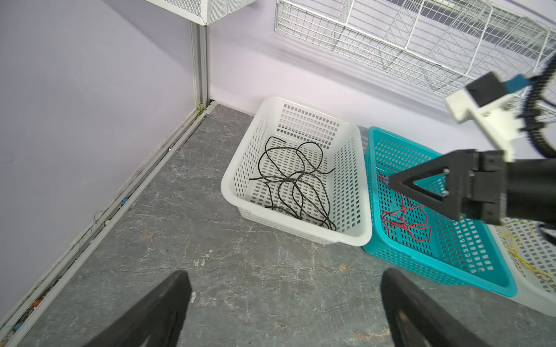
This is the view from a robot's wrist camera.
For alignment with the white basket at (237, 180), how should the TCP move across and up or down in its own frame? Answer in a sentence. The sideways and vertical offset from the gripper's axis to the white basket at (237, 180) is 3.0 inches left and 3.4 inches down.
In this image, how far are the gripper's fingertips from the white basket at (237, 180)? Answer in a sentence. The Euclidean distance from the gripper fingertips to the white basket at (237, 180) is 11.0 inches.
